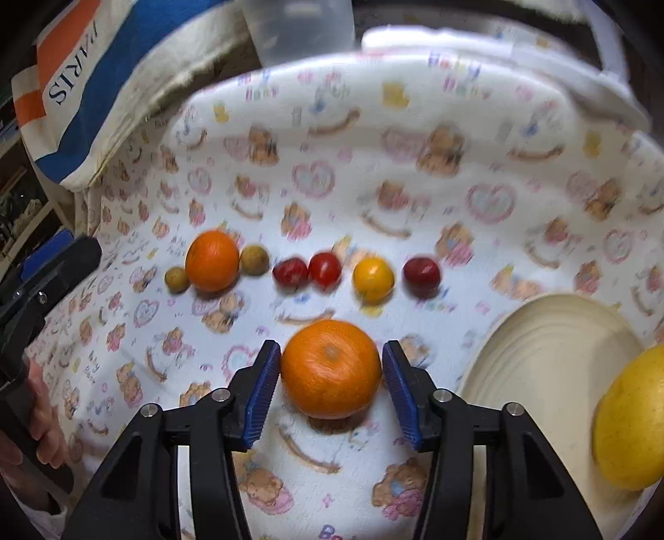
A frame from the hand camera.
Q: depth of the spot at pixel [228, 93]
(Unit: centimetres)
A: It's roughly 14 centimetres from the lens.
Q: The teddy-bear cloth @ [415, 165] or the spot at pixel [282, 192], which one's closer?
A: Pretty sure it's the teddy-bear cloth @ [415, 165].
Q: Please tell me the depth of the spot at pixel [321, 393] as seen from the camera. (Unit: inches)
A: Around 4 inches.
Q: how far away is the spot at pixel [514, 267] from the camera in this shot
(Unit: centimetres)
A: Roughly 16 centimetres from the viewpoint.
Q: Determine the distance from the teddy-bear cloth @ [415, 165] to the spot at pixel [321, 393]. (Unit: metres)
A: Around 0.14 metres.
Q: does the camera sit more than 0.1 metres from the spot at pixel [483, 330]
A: yes
